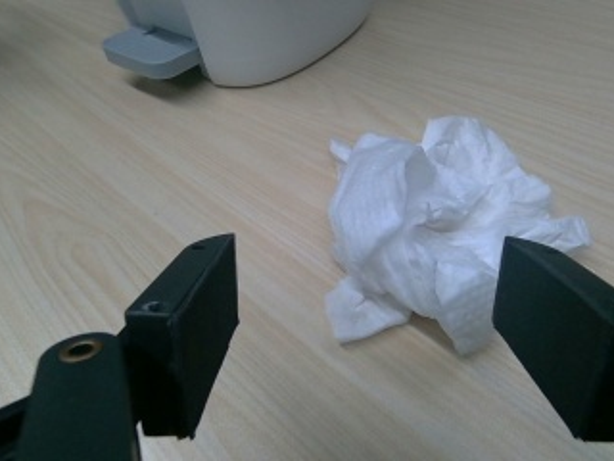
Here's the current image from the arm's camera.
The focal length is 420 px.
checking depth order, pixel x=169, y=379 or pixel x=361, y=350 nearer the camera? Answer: pixel x=169, y=379
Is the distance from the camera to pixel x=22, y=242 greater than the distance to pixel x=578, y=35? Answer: no
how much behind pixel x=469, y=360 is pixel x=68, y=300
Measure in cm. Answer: approx. 3.5cm
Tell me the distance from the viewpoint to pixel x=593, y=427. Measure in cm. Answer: approx. 6.7cm
